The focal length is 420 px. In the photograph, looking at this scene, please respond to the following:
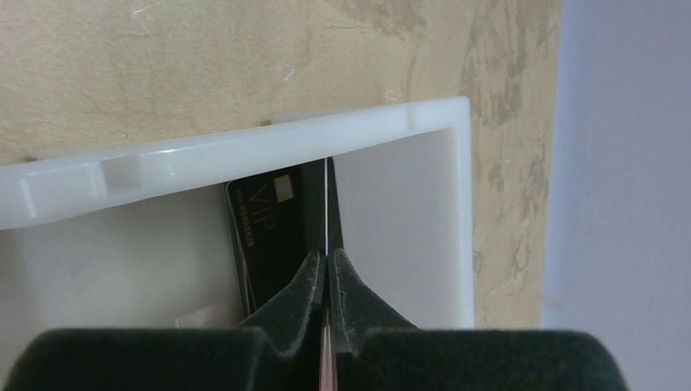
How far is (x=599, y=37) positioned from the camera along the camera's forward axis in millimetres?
419

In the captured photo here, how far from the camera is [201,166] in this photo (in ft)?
0.283

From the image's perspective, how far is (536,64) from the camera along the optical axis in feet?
1.237

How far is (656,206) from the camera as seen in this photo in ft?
1.310

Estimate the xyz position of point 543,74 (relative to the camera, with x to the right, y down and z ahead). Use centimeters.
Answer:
(18.3, -11.1, 39.0)

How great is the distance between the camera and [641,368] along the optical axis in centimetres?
42.0

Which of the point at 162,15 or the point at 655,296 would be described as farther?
the point at 655,296

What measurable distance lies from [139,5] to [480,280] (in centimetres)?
30.4

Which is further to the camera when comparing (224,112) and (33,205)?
(224,112)

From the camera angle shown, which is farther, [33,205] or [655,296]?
[655,296]

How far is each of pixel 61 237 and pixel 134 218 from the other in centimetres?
2.4

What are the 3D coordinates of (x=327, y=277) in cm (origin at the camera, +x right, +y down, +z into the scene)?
(-0.5, 2.3, 11.3)

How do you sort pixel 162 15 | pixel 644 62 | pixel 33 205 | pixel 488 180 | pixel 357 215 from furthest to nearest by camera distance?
pixel 644 62 → pixel 488 180 → pixel 357 215 → pixel 162 15 → pixel 33 205

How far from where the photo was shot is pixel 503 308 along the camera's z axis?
0.383 m

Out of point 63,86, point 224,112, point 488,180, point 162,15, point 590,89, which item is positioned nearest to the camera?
point 63,86

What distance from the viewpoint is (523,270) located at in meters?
0.404

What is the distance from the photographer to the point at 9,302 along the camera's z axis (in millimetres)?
126

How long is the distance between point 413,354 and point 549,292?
49.1cm

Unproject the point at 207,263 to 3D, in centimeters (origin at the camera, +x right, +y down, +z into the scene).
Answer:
(-5.9, 2.9, 17.3)

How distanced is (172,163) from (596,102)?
0.458 metres

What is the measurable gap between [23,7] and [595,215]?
0.483 metres

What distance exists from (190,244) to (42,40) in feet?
0.281

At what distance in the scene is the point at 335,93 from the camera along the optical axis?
215 millimetres
